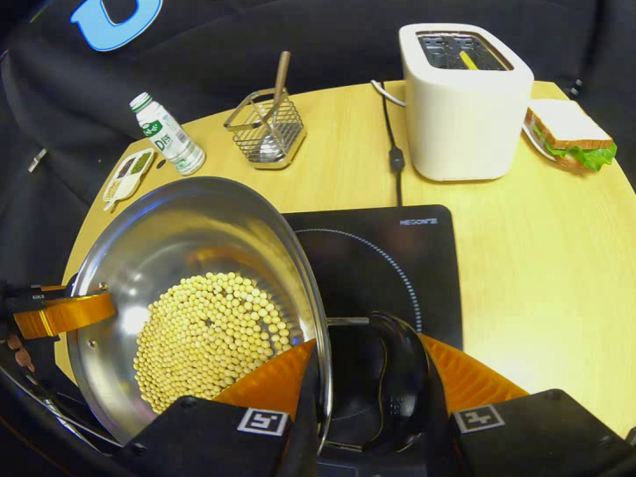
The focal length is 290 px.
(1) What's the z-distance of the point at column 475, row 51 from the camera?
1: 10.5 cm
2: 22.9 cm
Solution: 2
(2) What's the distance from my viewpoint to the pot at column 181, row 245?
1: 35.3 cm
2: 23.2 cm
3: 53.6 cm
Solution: 2
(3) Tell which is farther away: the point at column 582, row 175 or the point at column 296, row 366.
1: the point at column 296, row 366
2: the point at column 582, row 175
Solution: 2
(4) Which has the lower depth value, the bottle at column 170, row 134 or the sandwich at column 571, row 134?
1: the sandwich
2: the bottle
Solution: 1
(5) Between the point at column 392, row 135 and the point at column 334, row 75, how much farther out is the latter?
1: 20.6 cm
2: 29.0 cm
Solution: 1
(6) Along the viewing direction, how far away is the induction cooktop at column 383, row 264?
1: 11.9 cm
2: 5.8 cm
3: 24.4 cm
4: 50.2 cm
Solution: 3
